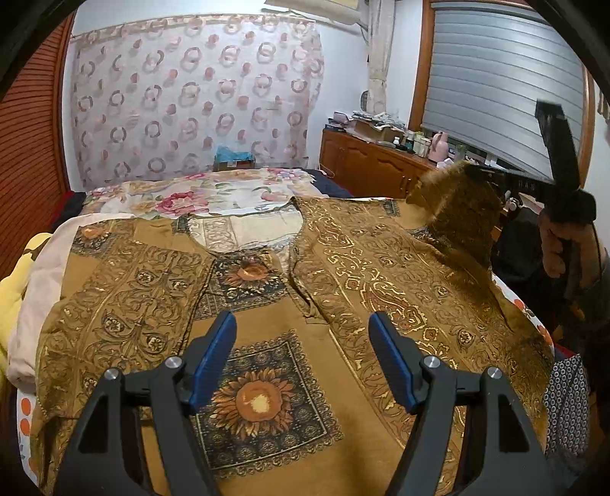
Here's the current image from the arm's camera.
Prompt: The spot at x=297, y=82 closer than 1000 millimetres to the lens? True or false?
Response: false

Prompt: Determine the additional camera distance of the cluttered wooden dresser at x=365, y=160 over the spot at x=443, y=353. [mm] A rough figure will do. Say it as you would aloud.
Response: one thousand five hundred twenty millimetres

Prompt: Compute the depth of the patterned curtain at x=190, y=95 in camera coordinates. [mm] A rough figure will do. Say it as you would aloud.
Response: one thousand four hundred seven millimetres

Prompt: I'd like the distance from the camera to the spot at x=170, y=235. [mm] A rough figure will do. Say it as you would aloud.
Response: two hundred seventy-six millimetres

